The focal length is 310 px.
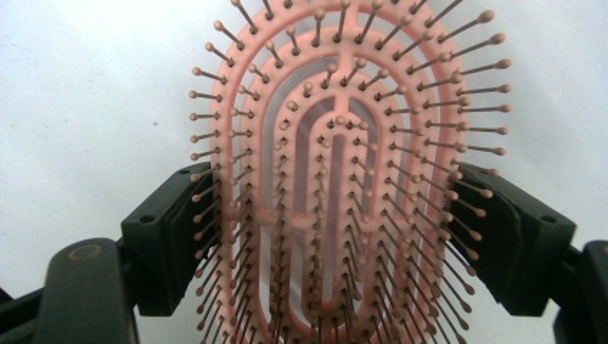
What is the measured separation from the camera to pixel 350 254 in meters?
0.083

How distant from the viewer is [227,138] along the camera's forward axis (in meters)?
0.075

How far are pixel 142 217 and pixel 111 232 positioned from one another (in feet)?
0.268

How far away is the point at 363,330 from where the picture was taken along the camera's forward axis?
0.088 m

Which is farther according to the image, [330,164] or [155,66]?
[155,66]

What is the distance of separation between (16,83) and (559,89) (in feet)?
0.657

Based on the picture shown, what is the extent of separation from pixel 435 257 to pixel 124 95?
0.390 feet

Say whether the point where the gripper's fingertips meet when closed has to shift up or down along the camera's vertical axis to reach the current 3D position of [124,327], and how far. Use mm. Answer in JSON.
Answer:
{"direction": "down", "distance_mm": 17}

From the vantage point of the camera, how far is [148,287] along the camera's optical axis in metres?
0.065

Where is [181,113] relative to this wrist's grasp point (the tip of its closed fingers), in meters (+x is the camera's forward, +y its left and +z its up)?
(0.005, 0.055, 0.028)

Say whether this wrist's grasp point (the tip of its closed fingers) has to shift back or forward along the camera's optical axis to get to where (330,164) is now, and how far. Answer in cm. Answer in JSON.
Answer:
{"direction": "back", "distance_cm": 3.4}

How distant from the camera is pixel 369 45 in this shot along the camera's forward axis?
0.068 m

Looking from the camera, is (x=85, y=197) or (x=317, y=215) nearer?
(x=317, y=215)

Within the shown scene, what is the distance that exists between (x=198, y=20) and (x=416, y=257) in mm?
105

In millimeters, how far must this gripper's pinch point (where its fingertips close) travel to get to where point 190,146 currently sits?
55

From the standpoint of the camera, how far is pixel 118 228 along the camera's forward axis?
127 mm

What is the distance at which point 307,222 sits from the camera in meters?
0.082

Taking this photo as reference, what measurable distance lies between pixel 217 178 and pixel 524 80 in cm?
11.2

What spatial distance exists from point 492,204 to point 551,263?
0.016m

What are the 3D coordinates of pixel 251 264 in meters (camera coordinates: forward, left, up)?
(0.085, 0.014, -0.025)

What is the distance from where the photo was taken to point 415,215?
79 mm

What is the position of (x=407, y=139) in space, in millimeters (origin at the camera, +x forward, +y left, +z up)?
(77, -26, 8)

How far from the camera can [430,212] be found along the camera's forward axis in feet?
0.261

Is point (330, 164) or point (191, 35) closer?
point (330, 164)

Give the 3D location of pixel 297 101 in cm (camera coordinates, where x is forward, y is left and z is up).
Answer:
(7.5, 0.1, 1.7)
